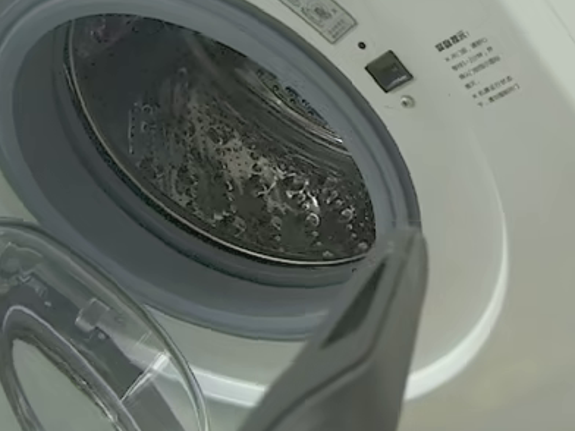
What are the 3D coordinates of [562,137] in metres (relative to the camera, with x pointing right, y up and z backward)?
(0.154, 0.048, -0.400)

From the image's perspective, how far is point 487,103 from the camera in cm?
40.8

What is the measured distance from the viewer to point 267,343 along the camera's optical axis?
0.659 m

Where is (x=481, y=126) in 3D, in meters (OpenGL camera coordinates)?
(0.110, 0.054, -0.418)

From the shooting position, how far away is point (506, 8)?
0.371 m

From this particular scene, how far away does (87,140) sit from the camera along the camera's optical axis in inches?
27.60

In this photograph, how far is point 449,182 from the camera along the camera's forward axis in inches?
18.67

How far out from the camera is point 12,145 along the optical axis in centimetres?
63.8

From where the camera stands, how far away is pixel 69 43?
2.172 feet

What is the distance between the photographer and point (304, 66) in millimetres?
471

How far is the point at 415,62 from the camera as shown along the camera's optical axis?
43.0 cm
